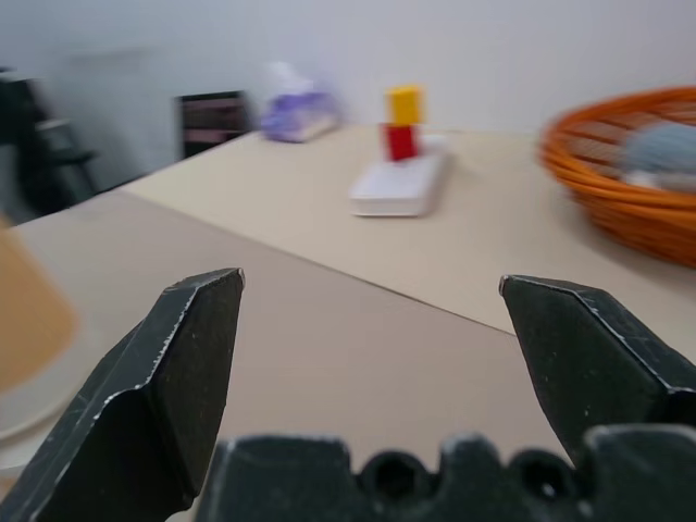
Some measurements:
1. I'd like the distance from the camera to the point at (547, 378). Answer in cm.
8.4
2. Is the point at (407, 211) farther from the camera than the point at (574, 421)?
Yes
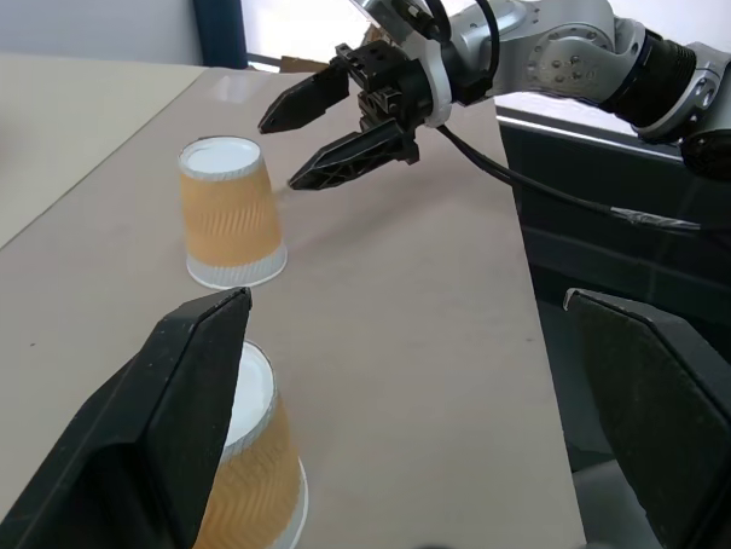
3. I'd like the distance from the camera to the point at (463, 12). Answer in cm.
32.7
4. Is the point at (434, 300) farther from the camera than the point at (457, 509)?
Yes
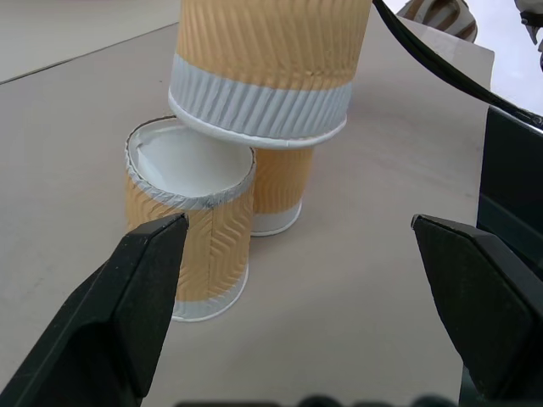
5. I'd like the distance from the camera to the point at (80, 103). Answer in cm.
26.8
6. Is the point at (113, 279) farther from the camera than the point at (24, 282)?
No
